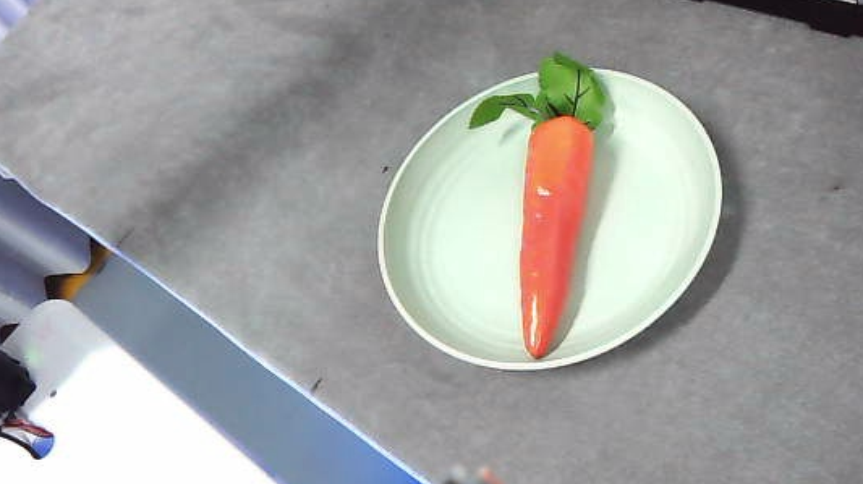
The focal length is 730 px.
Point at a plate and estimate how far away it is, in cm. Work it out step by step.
Pixel: (452, 209)
Edges: (379, 231), (720, 210)
Span in the image = √((720 - 379)² + (231 - 210)²) = 342 px
Actual span ≈ 19.7 cm
Distance = focal length × actual span / span in the image = 730 × 19.7 / 342 = 42.0 cm
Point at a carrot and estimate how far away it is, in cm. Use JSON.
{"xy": [567, 110], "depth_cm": 43.7}
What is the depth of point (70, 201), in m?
0.583
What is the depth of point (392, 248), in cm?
45.1
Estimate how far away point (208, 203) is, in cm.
53.6
